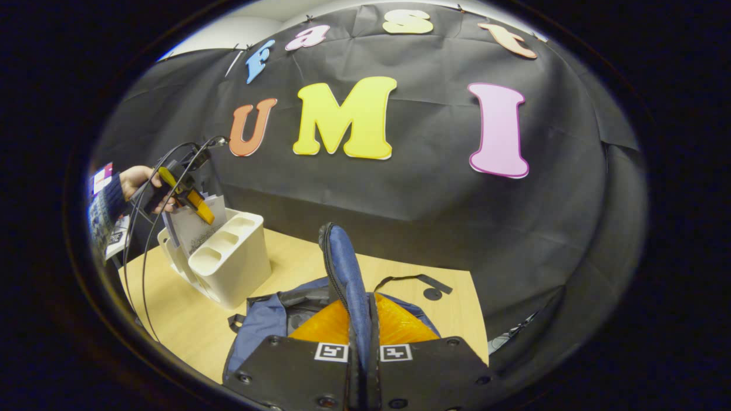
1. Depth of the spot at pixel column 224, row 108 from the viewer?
60.4 centimetres or so.
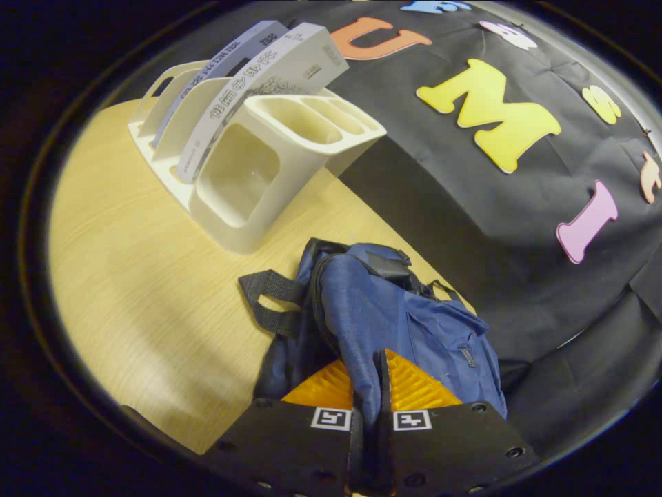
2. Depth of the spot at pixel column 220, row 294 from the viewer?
16.4 centimetres or so.
